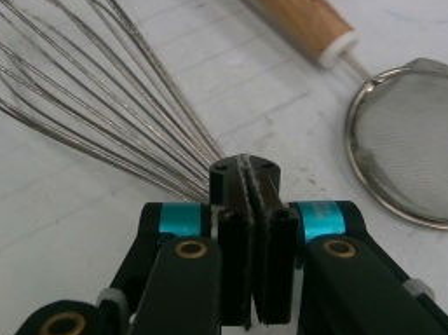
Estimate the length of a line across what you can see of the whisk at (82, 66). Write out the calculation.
Physical size: about 7.2 cm
Endpoints: (16, 118), (135, 27)
Apparent size = sqrt((135 - 16)^2 + (118 - 27)^2) = 150 px
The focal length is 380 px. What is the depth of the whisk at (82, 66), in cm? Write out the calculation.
Distance = focal length * physical size / apparent size = 380 * 7.2 / 150 = 18.2 cm
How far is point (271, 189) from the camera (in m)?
0.086
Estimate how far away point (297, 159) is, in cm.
15.4
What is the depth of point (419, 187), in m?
0.145
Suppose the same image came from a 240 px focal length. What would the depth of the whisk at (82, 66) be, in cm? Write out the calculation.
Distance = focal length * physical size / apparent size = 240 * 7.2 / 150 = 11.5 cm
